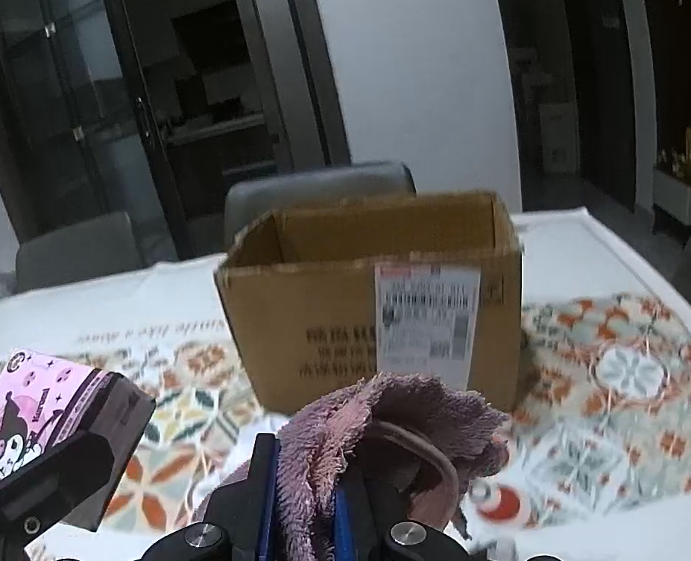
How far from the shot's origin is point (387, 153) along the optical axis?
1.521m

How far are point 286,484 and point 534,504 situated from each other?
0.260 m

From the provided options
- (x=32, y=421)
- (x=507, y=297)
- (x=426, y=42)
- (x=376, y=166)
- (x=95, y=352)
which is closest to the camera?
(x=32, y=421)

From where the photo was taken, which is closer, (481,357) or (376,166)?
(481,357)

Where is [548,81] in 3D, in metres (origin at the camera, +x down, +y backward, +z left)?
(-1.598, -3.161, -1.632)

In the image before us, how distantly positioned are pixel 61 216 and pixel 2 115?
0.590 meters

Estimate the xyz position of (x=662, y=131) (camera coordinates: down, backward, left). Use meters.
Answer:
(-0.864, -2.017, -1.770)

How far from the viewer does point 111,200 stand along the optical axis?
5.814ft

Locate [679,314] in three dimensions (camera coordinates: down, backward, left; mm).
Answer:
(28, -426, -386)

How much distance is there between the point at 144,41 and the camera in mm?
3194

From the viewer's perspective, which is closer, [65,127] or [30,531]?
[30,531]

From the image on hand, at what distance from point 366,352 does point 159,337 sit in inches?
14.03

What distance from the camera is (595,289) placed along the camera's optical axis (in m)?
0.509

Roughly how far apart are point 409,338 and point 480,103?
131.8 cm

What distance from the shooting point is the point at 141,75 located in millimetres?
1507

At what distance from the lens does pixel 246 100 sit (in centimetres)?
350.4

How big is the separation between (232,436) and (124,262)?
0.632 meters

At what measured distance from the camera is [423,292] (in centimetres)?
31.7

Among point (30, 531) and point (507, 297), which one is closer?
point (30, 531)

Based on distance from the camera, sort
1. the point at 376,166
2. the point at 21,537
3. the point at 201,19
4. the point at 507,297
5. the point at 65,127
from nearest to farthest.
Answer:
1. the point at 21,537
2. the point at 507,297
3. the point at 376,166
4. the point at 65,127
5. the point at 201,19

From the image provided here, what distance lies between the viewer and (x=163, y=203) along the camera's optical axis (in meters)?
1.739

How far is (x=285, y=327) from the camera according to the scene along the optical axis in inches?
13.99

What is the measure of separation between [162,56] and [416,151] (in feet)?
9.398
